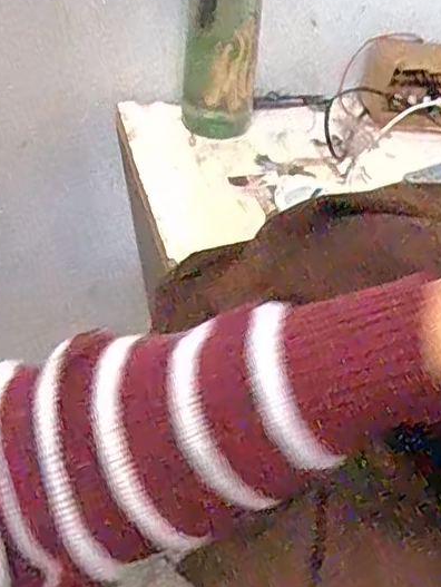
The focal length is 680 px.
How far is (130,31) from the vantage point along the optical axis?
624mm

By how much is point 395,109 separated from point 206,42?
229mm

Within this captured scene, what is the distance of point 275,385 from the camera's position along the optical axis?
0.239 metres

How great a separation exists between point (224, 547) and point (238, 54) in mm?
471

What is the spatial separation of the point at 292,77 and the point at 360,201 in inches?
13.63

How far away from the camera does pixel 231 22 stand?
644 mm

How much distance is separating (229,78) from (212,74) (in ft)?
0.080

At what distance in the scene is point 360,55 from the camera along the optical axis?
2.528ft

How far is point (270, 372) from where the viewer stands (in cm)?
23.8

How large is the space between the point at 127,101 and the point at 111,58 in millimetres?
87

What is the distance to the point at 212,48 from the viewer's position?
2.192 feet

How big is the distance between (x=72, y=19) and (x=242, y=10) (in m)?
0.163

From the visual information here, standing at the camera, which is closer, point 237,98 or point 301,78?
point 237,98

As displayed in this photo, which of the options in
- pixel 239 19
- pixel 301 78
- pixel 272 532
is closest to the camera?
pixel 272 532

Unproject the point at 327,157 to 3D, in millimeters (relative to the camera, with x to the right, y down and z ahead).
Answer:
(110, -139, 679)

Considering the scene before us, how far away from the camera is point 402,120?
739 mm

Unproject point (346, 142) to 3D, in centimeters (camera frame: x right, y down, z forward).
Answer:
(13.6, -16.3, 71.3)

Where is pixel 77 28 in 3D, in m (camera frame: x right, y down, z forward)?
(-0.123, -0.229, 0.576)

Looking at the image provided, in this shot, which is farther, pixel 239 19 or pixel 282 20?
pixel 282 20

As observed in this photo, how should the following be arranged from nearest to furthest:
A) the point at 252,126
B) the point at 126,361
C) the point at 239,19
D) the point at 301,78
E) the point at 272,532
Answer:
the point at 126,361, the point at 272,532, the point at 239,19, the point at 252,126, the point at 301,78

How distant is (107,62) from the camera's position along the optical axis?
660 millimetres

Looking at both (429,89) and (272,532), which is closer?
(272,532)

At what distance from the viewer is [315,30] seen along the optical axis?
75.5 centimetres
